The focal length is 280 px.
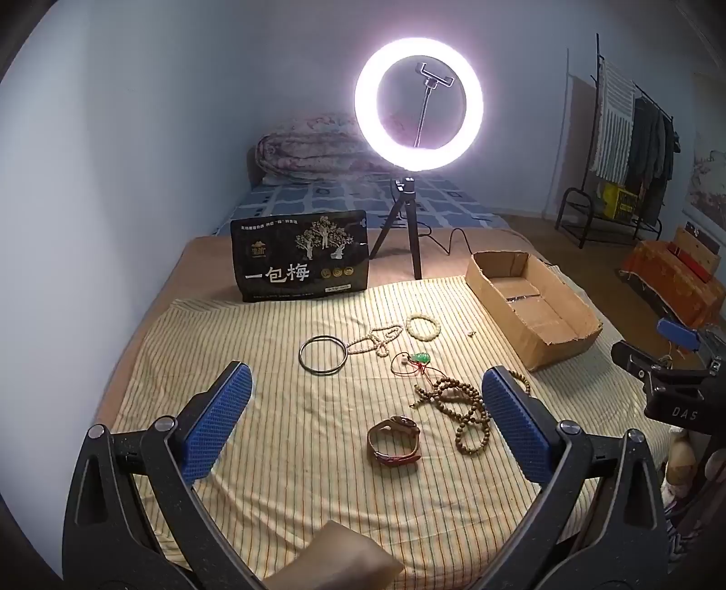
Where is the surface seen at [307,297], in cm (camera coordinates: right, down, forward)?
(-10.0, 1.8, 49.5)

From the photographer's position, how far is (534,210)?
6.451ft

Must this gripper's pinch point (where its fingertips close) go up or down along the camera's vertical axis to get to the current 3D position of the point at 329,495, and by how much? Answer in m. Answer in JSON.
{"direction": "down", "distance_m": 0.181}

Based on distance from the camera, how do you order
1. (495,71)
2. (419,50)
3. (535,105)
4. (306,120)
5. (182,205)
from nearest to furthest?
(419,50)
(182,205)
(306,120)
(495,71)
(535,105)

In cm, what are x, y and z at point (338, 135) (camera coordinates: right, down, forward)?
(-11.2, -66.6, 110.7)

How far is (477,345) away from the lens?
408 millimetres

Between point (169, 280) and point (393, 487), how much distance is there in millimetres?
593

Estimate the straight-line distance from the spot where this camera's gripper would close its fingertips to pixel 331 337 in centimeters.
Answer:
29.4

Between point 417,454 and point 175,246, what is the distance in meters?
0.67

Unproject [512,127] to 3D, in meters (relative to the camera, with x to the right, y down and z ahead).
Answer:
(1.077, -1.150, 1.567)

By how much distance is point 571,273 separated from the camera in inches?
49.86

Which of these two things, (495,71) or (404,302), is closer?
(404,302)

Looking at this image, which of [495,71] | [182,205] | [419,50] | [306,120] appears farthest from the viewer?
[495,71]

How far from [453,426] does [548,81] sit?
2.38 meters

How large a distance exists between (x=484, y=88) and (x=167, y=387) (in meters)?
2.14

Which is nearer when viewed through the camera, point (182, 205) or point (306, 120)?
point (182, 205)

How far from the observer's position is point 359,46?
3.803ft

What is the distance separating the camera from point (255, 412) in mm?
304

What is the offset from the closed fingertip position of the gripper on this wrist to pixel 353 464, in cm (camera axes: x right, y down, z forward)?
(-1.1, 15.9, 13.1)

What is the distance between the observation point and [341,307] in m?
0.48

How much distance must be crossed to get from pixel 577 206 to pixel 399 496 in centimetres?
222.0

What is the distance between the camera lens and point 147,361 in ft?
1.09

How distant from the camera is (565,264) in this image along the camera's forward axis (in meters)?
1.35

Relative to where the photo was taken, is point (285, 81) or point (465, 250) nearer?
point (465, 250)

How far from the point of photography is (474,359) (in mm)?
384

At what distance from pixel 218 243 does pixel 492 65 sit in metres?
1.96

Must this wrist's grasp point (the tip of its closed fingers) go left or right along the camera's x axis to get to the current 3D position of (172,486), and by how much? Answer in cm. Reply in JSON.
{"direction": "left", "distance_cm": 4.4}
